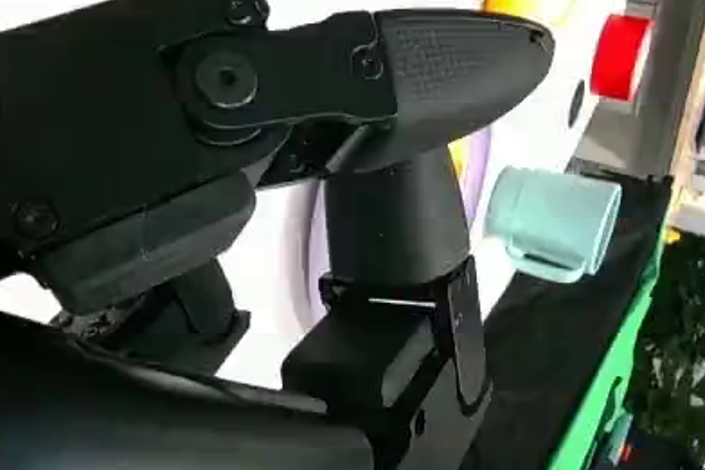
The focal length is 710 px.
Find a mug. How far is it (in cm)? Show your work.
Location: (553, 220)
Edge pixels: (538, 276), (561, 174)
Apparent size = √((561 − 538)² + (276 − 174)²) = 105 px
True size ≈ 8.8 cm
Distance = focal length × true size / apparent size = 710 × 8.8 / 105 = 59.5 cm
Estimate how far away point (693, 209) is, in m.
2.515
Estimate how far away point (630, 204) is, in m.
1.223
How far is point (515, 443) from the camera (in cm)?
96.4
